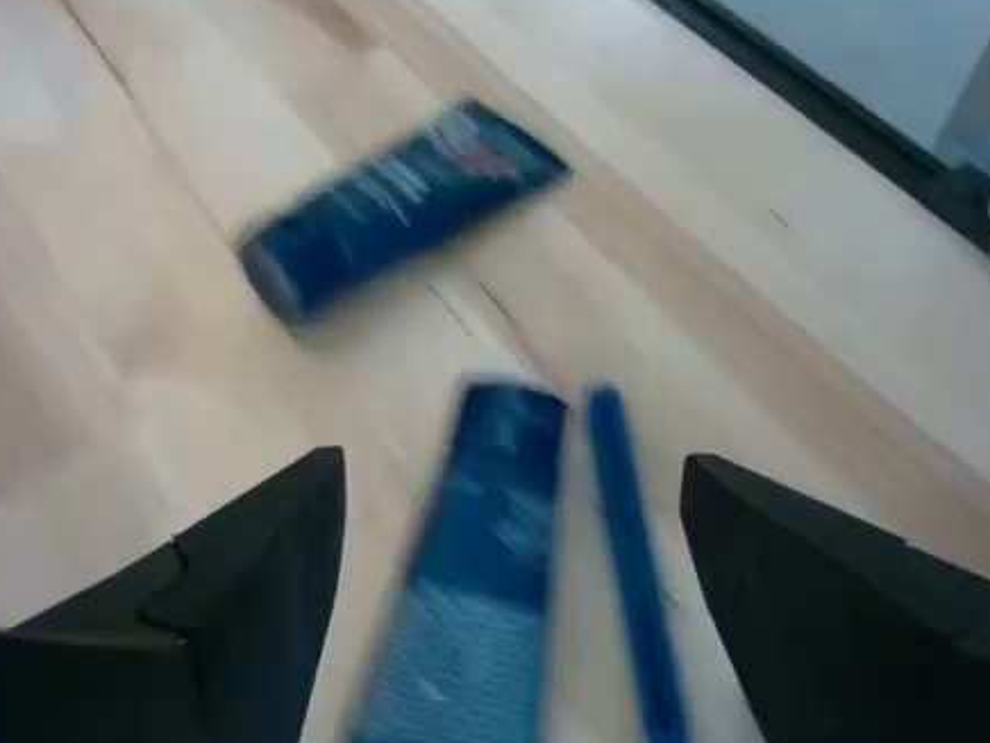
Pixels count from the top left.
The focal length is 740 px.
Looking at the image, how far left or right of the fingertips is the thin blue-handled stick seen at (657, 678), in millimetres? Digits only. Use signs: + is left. -36
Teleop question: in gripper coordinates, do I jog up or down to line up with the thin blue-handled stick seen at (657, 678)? down
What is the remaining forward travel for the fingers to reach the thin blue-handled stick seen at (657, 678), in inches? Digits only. 1.2
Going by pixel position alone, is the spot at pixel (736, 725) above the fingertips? no
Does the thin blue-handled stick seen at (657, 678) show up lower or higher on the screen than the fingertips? lower
